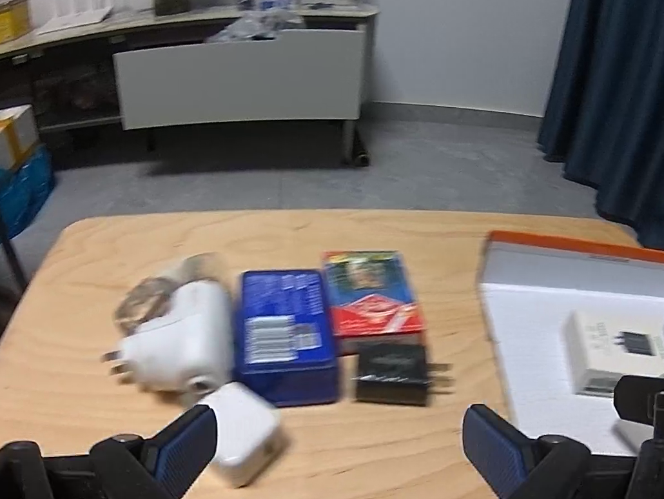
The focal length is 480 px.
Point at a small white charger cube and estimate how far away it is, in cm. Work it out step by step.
Pixel: (244, 434)
Edges: (205, 397), (268, 466)
Size in pixels = sqrt((268 - 205)**2 + (466 - 397)**2) = 93 px
Physical size ~ 4.7 cm
Depth = focal length * physical size / size in pixels = 480 * 4.7 / 93 = 24.3 cm
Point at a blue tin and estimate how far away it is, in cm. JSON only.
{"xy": [287, 343], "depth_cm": 26.3}
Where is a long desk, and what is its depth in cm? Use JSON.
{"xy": [240, 69], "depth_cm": 98.9}
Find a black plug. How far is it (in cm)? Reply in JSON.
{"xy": [395, 376], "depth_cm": 26.5}
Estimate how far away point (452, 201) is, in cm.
120.9
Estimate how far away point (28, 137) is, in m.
1.02
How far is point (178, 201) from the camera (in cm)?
112.5
